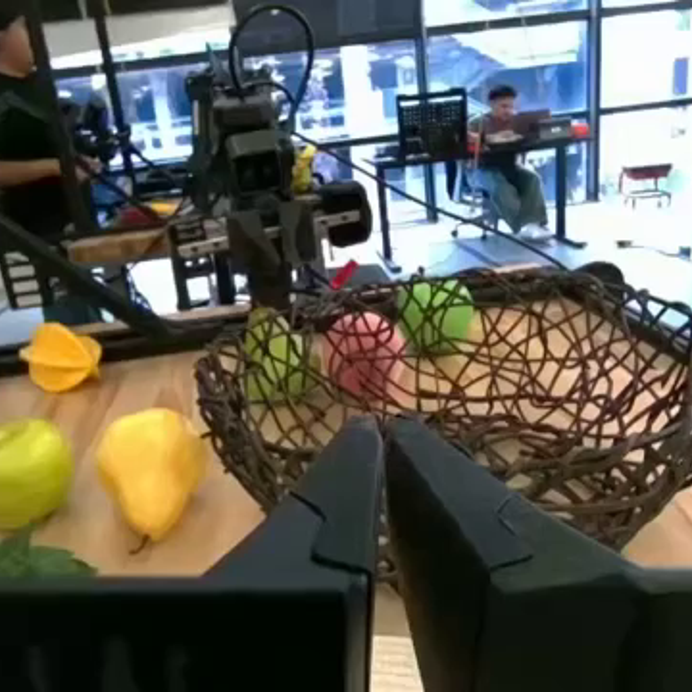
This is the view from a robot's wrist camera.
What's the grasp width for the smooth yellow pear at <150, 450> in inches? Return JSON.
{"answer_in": 2.8}
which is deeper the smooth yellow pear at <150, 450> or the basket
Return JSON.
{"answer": "basket"}
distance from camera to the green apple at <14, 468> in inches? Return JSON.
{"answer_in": 15.8}
